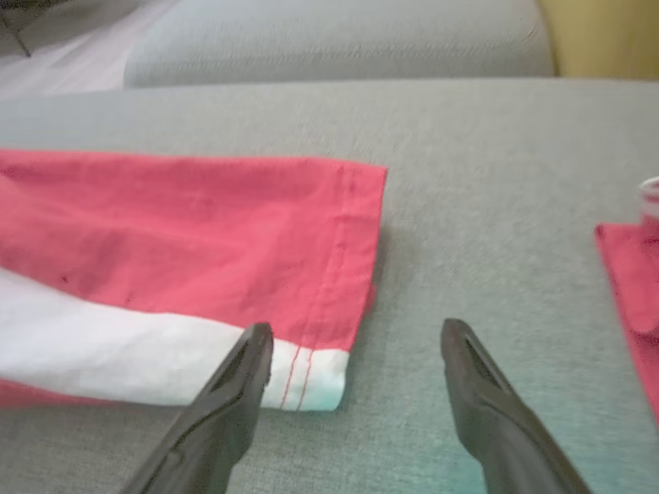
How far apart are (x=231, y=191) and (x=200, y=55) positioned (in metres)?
0.43

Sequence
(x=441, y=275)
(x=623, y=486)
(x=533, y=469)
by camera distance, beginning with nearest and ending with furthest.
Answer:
(x=533, y=469)
(x=623, y=486)
(x=441, y=275)

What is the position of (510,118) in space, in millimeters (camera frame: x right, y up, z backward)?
(112, 79, -263)

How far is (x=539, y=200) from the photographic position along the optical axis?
19.8 centimetres

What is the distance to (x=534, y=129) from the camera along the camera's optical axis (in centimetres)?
24.8

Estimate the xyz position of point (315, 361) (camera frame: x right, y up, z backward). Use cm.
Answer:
(-0.5, -3.7, -13.2)

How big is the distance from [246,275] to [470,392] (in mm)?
100

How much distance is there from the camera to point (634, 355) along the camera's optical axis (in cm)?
13.5

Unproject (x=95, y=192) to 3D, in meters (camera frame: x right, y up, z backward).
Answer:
(-0.107, 0.024, -0.199)

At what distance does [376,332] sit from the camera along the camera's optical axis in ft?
0.52

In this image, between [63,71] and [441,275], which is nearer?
[441,275]

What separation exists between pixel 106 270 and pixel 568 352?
175mm

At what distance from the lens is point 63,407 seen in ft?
0.51

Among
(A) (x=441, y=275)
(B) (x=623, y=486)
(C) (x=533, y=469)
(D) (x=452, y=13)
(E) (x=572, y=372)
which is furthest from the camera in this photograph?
(D) (x=452, y=13)

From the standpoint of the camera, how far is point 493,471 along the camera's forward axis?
68 millimetres

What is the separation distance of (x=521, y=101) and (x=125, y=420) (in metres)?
0.29

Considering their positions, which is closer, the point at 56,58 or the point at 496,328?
the point at 496,328

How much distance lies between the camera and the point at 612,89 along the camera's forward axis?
0.29 m

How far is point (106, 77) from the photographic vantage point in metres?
1.53

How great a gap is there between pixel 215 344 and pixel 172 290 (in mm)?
35

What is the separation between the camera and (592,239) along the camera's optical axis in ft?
0.58

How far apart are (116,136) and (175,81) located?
0.28 metres

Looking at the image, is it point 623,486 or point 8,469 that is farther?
point 8,469
